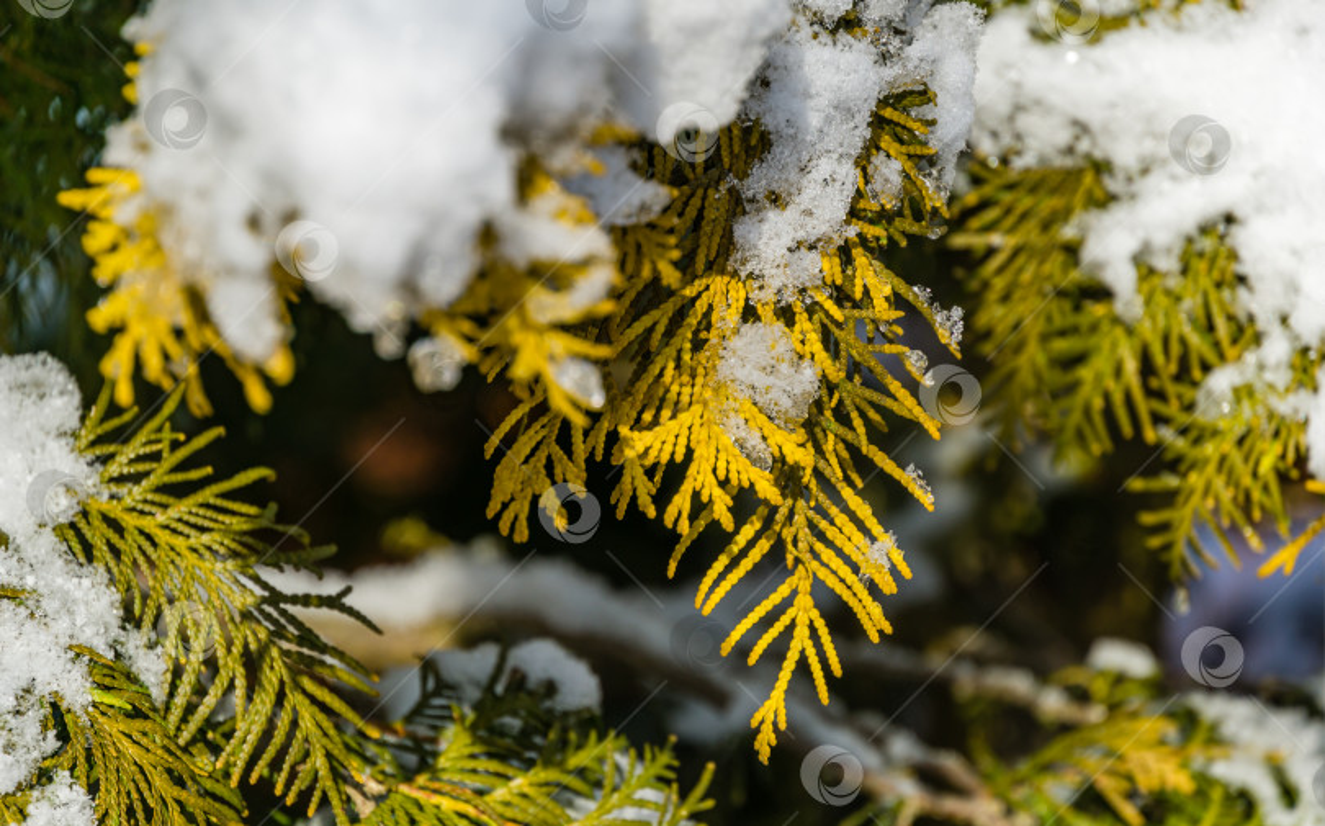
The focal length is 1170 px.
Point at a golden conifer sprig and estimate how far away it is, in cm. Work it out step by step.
Location: (705, 406)
Endpoints: (759, 749), (764, 136)
Span in pixels = √((764 - 759)² + (749 - 136)²) = 613 px
Actual span ≈ 13.0 cm
Depth = focal length × actual span / span in pixels = 1170 × 13.0 / 613 = 24.8 cm
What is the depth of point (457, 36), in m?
0.198
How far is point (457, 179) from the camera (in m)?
0.198
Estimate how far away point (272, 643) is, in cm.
26.7
